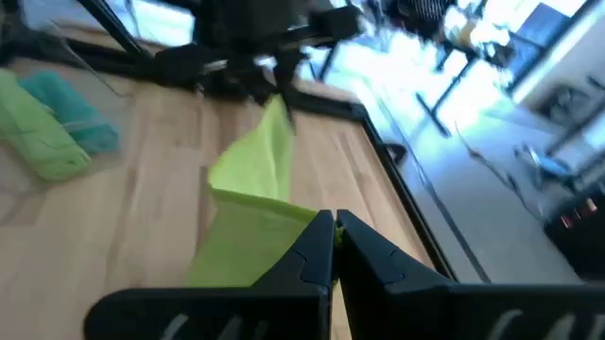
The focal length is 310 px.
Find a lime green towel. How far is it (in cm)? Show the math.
Pixel: (32, 131)
Edge pixels: (14, 147), (49, 113)
Size in pixels = sqrt((49 - 14)**2 + (147 - 113)**2) = 49 px
Real size ~ 6.2 cm
Depth = focal length * real size / size in pixels = 310 * 6.2 / 49 = 39.2 cm
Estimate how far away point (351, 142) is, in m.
0.74
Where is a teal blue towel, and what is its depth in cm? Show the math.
Pixel: (89, 127)
Edge pixels: (32, 76), (113, 151)
Size in pixels = sqrt((113 - 32)**2 + (151 - 76)**2) = 110 px
Real size ~ 16.0 cm
Depth = focal length * real size / size in pixels = 310 * 16.0 / 110 = 45.1 cm
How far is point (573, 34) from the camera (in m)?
3.66
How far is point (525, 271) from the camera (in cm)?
205.1
